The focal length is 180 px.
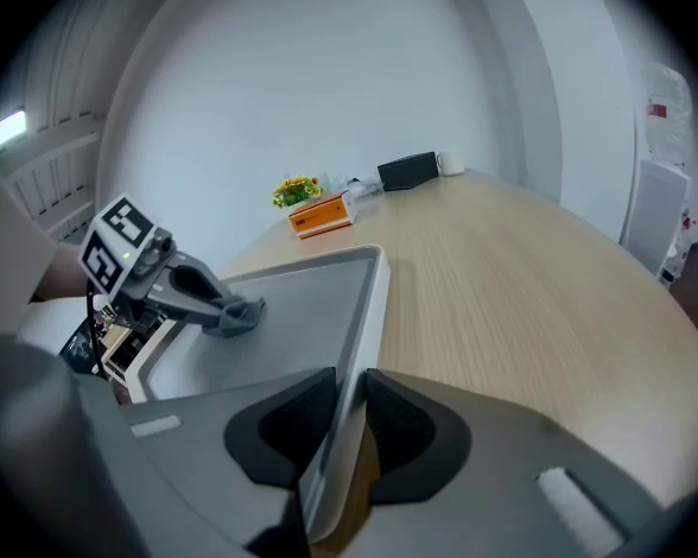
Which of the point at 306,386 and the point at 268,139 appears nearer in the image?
the point at 306,386

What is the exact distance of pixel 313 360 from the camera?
14.0 centimetres

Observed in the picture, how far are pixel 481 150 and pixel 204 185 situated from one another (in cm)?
153.2

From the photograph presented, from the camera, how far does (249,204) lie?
943mm

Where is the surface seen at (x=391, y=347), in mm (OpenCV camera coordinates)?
(33, 53, 132)

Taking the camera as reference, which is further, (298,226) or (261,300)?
(298,226)

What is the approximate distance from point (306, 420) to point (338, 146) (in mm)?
926

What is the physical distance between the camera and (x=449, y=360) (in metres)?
0.104

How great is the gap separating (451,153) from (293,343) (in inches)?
29.39

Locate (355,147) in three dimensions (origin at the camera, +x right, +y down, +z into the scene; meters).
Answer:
(0.025, -0.588, 0.703)

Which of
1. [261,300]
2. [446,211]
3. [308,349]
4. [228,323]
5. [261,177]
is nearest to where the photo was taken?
[308,349]

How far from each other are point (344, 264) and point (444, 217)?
7.73 inches

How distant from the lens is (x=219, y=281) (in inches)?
8.91

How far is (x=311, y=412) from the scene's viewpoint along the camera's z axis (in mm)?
74

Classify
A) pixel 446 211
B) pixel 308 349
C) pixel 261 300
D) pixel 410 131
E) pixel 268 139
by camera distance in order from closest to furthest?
1. pixel 308 349
2. pixel 261 300
3. pixel 446 211
4. pixel 410 131
5. pixel 268 139

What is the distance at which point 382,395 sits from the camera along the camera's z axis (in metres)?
0.080

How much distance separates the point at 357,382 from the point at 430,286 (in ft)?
0.374

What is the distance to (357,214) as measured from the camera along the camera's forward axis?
19.02 inches

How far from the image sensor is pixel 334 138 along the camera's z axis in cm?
69.2

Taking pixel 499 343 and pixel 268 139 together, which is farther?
pixel 268 139

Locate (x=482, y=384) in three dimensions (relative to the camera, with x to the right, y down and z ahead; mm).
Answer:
(80, 63, 82)

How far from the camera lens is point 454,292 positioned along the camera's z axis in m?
0.148

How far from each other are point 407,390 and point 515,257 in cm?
18.1
